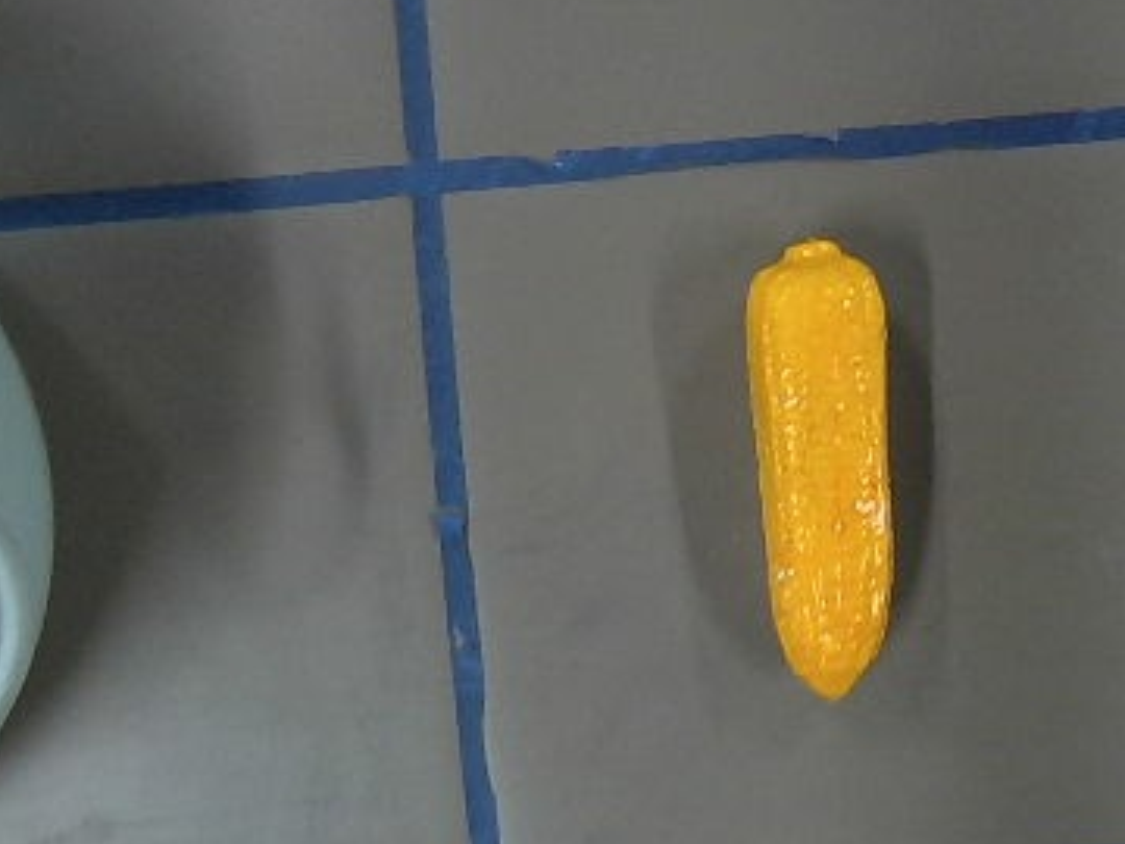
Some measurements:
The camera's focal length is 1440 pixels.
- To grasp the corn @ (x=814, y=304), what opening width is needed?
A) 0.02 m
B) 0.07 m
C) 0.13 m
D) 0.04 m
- D
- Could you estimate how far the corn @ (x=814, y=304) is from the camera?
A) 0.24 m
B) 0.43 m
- B
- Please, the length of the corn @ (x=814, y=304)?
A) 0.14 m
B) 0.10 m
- A
